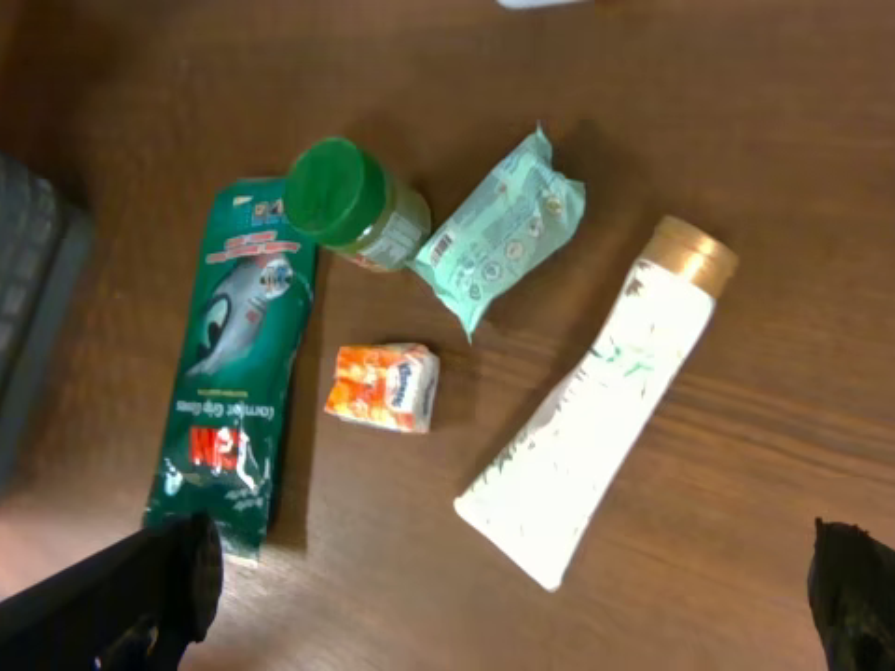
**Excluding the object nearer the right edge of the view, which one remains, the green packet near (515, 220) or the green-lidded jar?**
the green-lidded jar

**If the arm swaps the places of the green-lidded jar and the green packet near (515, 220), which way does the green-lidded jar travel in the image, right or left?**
right

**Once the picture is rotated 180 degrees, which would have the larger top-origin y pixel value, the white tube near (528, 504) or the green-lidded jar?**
the green-lidded jar

